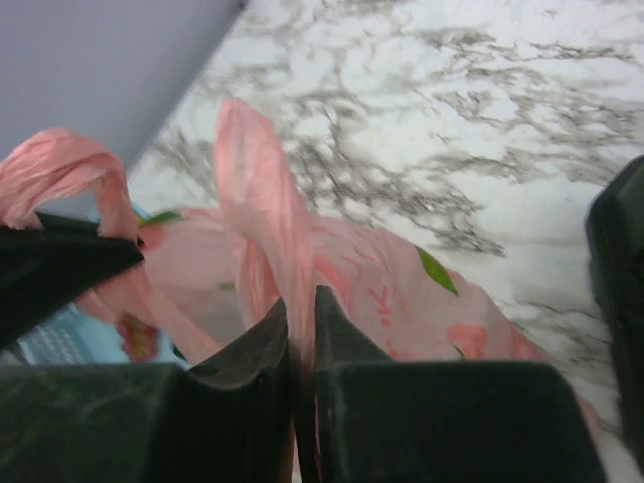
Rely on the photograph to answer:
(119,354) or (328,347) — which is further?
(119,354)

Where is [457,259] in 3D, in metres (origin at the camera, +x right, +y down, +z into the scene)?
(0.133, 0.015, 0.395)

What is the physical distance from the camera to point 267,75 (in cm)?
59.8

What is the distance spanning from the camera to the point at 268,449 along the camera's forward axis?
0.063m

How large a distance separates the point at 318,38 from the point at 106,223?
0.528 metres

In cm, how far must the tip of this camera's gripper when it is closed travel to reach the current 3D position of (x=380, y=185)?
32.8

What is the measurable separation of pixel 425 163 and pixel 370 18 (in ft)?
0.871

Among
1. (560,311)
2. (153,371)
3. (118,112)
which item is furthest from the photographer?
(118,112)

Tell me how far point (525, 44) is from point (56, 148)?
50.1 centimetres

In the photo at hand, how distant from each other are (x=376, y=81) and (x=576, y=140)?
24.8cm

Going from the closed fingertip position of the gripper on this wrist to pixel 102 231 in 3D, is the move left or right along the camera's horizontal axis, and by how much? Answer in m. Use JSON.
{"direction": "left", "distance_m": 0.086}

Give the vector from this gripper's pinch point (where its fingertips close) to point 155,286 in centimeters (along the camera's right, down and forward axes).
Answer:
(-7.4, 0.0, 3.6)

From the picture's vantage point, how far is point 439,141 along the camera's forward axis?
17.78 inches

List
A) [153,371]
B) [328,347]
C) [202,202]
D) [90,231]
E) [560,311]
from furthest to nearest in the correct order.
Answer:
[202,202]
[560,311]
[90,231]
[328,347]
[153,371]

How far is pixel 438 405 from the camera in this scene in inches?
1.26

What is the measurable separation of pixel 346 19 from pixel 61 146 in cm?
55.2

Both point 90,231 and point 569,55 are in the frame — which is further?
point 569,55

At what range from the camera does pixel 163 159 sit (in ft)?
2.016

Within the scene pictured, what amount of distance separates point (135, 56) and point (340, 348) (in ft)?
2.267

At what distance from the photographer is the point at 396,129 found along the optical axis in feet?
1.569

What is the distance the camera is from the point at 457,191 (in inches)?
16.58

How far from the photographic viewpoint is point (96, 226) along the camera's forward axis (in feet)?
0.539

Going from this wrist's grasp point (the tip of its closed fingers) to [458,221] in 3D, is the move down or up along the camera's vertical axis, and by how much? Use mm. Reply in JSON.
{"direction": "up", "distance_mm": 42}

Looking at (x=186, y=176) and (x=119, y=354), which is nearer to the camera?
(x=119, y=354)

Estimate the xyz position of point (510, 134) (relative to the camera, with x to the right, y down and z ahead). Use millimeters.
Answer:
(201, -118, 423)

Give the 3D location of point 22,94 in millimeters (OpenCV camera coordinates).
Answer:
(-403, -200, 521)

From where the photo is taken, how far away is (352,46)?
557 millimetres
